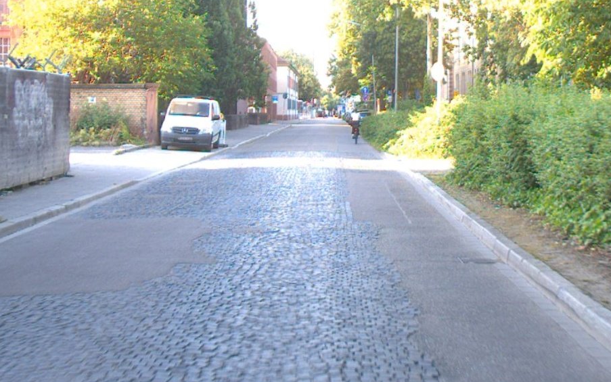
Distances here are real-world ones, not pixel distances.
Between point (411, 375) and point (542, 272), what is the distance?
408cm

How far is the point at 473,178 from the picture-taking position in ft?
71.1

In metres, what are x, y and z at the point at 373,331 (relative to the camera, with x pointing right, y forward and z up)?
(0.51, 8.31, -1.01)

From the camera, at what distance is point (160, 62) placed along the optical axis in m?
45.0

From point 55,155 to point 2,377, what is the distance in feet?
54.0

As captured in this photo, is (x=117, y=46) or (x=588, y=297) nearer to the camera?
(x=588, y=297)

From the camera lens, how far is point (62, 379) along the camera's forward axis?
682 centimetres

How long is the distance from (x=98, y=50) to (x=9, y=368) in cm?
3617

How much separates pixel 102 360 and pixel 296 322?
1.88m

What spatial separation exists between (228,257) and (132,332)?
4229mm

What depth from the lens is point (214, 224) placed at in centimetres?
1638

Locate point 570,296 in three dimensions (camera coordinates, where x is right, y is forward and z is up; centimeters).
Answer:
(226, 932, -86)

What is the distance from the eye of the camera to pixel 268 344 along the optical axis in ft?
26.1

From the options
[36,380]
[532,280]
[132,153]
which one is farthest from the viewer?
[132,153]

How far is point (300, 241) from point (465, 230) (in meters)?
3.00

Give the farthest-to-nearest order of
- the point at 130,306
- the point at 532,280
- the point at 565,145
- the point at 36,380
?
the point at 565,145, the point at 532,280, the point at 130,306, the point at 36,380

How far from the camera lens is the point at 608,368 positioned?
279 inches

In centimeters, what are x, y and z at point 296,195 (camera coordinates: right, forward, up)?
(-16, 2156, -8)

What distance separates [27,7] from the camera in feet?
152

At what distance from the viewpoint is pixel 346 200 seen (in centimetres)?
2031

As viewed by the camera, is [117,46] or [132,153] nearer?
[132,153]

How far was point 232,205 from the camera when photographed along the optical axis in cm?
1940
